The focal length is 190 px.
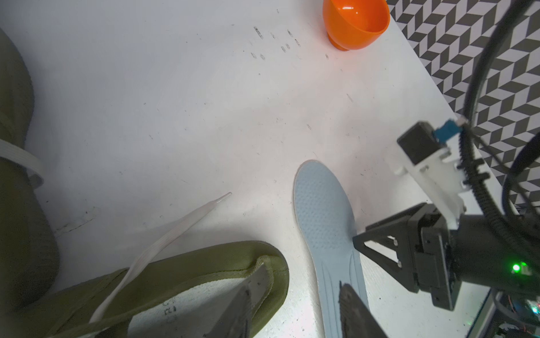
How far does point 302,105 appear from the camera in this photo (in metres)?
0.296

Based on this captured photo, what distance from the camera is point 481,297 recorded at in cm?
29.2

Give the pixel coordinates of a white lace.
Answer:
[173,232]

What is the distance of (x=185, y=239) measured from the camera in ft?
0.687

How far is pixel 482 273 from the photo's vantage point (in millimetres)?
140

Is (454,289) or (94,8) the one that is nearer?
(454,289)

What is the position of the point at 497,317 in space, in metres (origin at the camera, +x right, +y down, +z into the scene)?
(0.361, 0.220, 0.276)

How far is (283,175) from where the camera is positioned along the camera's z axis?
0.844 feet

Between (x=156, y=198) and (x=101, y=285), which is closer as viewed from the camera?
(x=101, y=285)

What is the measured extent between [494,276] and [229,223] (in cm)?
23.7

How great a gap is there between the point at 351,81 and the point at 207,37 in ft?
0.794

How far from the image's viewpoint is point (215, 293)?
182mm

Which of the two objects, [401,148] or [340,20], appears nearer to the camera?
[401,148]

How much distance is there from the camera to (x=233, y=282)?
0.190m

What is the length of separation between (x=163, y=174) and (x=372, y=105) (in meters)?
0.342

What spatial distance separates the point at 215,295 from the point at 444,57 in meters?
0.581

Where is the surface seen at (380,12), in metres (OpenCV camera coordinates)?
(0.184, -0.243, 0.318)

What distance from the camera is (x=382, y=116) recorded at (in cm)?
33.4
